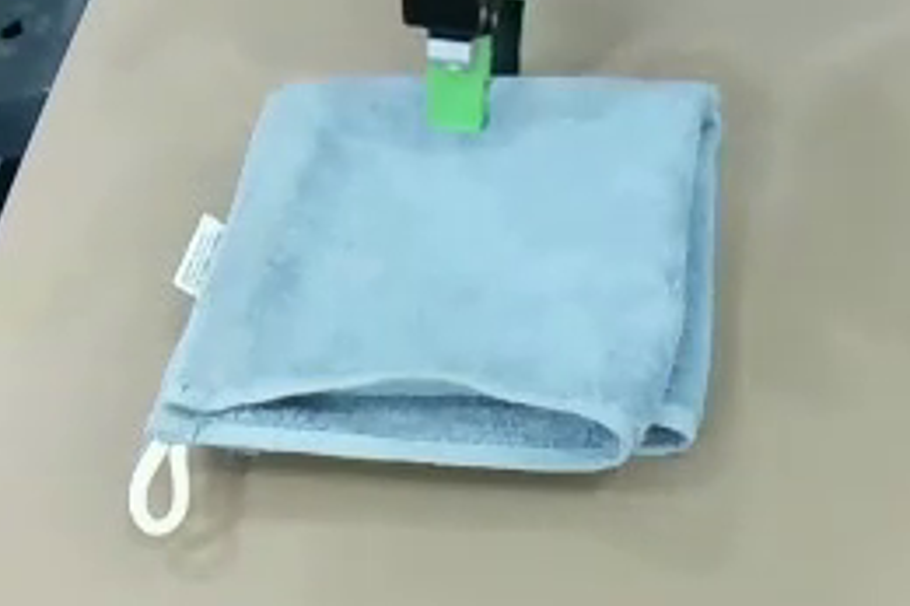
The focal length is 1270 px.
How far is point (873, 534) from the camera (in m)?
0.389
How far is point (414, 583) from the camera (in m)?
0.395
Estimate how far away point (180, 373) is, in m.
0.432
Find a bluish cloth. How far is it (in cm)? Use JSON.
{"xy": [439, 299], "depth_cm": 44.7}
